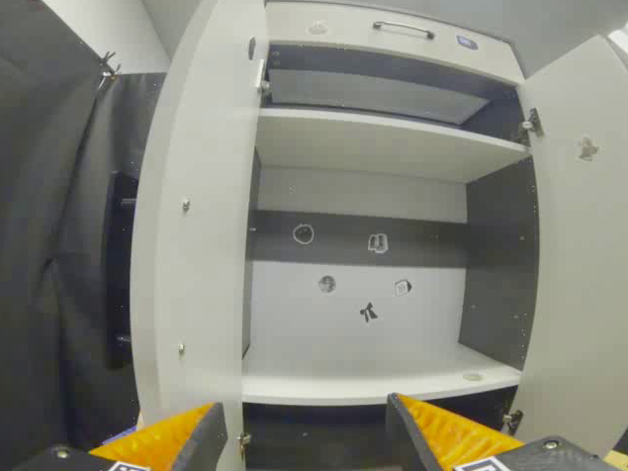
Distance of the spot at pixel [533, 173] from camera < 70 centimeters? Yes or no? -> yes
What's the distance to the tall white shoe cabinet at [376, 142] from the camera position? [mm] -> About 499 millimeters.
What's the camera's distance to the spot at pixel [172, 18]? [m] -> I'd estimate 1.493 meters.
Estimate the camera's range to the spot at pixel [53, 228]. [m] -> Close to 0.734 meters.
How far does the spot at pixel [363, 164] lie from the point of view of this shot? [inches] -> About 24.0 inches.
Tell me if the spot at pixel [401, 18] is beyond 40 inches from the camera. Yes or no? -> no
